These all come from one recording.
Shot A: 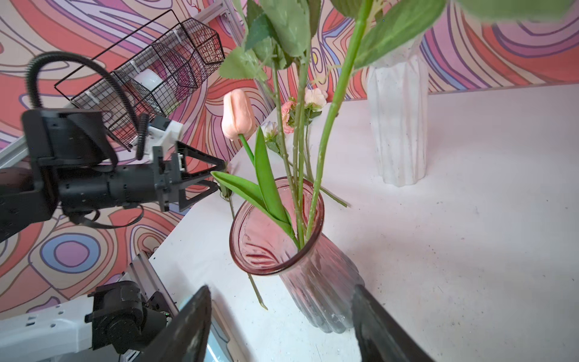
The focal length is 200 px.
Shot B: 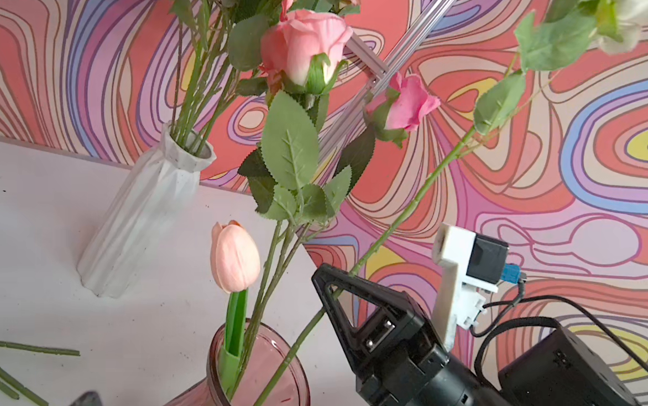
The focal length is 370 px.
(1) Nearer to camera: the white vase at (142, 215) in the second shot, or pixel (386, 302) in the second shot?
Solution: Pixel (386, 302) in the second shot.
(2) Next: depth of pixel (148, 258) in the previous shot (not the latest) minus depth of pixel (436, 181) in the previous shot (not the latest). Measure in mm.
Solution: 279 mm.
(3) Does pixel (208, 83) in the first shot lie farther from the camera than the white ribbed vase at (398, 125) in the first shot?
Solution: Yes.
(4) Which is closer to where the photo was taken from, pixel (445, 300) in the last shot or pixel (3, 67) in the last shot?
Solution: Pixel (445, 300) in the last shot.
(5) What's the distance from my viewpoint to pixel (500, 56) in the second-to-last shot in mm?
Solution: 421 mm.
